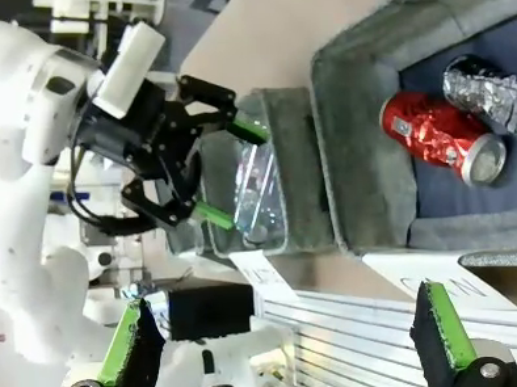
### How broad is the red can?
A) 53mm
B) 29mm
A

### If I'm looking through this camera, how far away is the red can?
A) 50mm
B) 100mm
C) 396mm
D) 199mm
C

